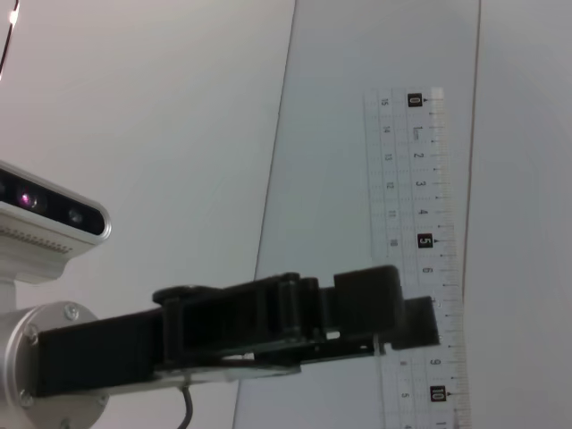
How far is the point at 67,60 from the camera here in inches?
27.71

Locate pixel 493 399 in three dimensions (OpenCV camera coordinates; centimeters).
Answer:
(18.4, 16.8, 49.9)

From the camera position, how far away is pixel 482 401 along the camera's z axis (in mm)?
508

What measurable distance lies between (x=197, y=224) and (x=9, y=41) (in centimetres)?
33.6

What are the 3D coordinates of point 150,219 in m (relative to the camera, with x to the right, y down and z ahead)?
(-0.200, 0.005, 0.769)

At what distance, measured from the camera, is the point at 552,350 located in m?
0.466

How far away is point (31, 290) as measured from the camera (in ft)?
2.217

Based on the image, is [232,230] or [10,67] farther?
[232,230]

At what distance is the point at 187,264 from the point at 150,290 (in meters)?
0.066

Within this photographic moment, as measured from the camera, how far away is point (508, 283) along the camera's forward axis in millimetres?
514

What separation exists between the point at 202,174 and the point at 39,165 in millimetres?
224

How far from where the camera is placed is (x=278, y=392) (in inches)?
29.91

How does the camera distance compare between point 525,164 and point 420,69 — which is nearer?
point 525,164

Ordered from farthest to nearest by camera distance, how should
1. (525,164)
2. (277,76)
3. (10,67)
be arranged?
(277,76) > (10,67) > (525,164)

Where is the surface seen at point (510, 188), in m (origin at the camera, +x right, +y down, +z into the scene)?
(0.214, -0.027, 0.534)

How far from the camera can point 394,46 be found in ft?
2.350

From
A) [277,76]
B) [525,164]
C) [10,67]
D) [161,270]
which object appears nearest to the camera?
[525,164]

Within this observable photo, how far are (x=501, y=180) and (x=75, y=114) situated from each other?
528mm

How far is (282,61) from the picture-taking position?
910 mm

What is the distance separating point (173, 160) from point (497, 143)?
44.8 centimetres

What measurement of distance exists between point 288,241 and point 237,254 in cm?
9.1

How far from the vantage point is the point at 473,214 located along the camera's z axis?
1.845 ft

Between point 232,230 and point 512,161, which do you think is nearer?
point 512,161
